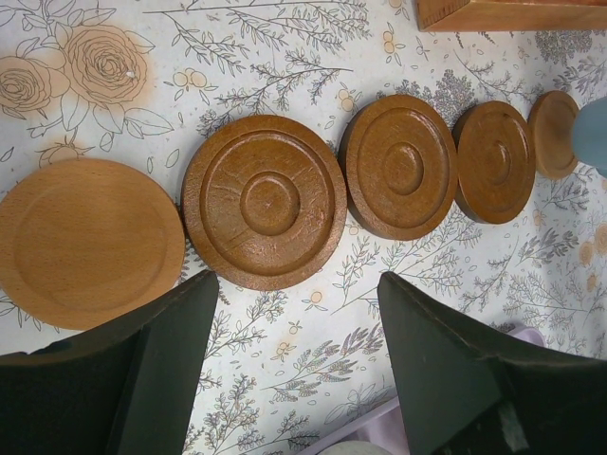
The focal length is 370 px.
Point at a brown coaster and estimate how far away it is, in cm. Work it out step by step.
Position in the image: (264, 189)
Edge pixels: (226, 126), (303, 280)
Span in pixels = sqrt((303 - 226)^2 + (280 - 126)^2) = 172 px
Physical span: about 10.7 cm
Depth = focal length * physical span / span in pixels = 370 * 10.7 / 172 = 23.0 cm
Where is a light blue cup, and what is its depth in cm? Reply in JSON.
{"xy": [589, 136], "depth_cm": 32.9}
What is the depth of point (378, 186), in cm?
26.9
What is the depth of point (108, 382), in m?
0.067
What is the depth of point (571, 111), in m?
0.378
